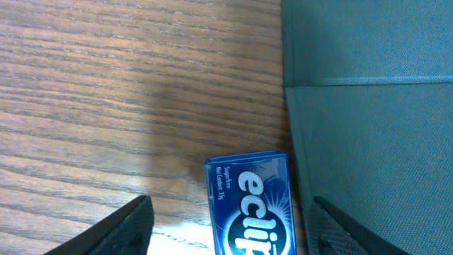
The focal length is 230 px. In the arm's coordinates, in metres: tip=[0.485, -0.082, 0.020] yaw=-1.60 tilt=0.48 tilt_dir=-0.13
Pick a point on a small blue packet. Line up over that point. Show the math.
Small blue packet: pixel (248, 177)
Spot straight below the gripper: (225, 204)
Error right in the image ≈ 0.010 m
Error up in the image ≈ 0.012 m
Image right, in the arm's axes = (cos(yaw), sin(yaw)) = (cos(-1.60), sin(-1.60)) = (-0.029, -1.000)
Image up, in the arm's axes = (-sin(yaw), cos(yaw)) = (1.000, -0.029)
Move = error right * image right + error up * image up = 0.010 * (-0.029, -1.000) + 0.012 * (1.000, -0.029) = (0.012, -0.010) m
Goal = tip + move = (0.485, -0.082) + (0.012, -0.010) = (0.497, -0.092) m
Length of the move = sqrt(0.012^2 + (-0.010)^2) = 0.016 m
Lined up before the move (within 0.02 m)? 0.016 < 0.02, so yes
